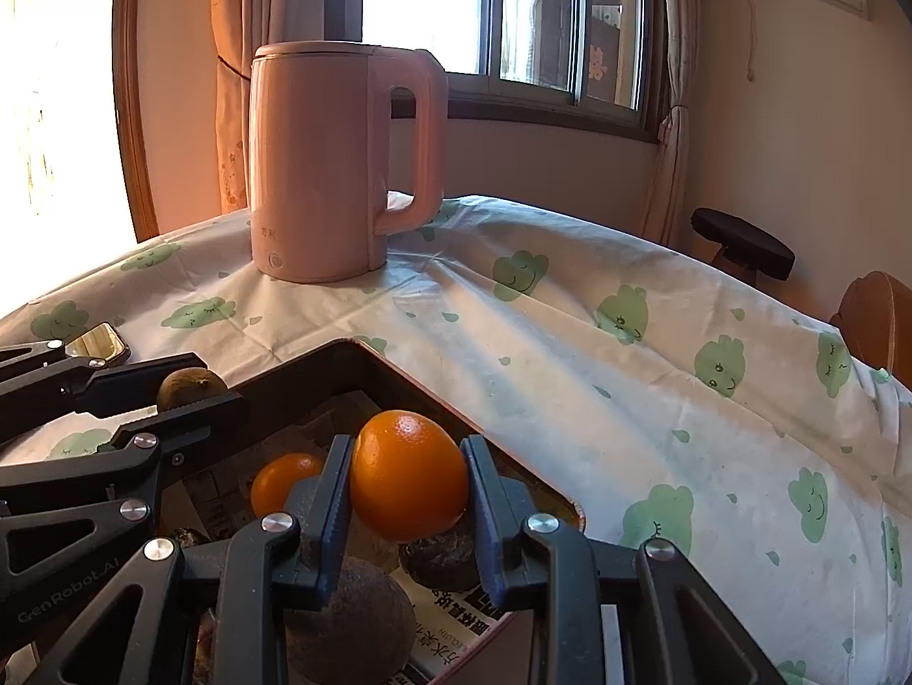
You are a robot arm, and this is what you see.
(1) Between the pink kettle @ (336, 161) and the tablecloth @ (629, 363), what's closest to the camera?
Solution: tablecloth
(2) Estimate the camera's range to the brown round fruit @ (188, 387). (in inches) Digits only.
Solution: 5.1
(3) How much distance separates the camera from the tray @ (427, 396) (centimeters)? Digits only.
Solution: 17.5
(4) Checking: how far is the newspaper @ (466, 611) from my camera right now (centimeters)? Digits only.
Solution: 13.0
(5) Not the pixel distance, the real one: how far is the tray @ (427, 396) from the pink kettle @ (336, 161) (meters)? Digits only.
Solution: 0.224
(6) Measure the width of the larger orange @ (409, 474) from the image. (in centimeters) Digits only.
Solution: 3.1
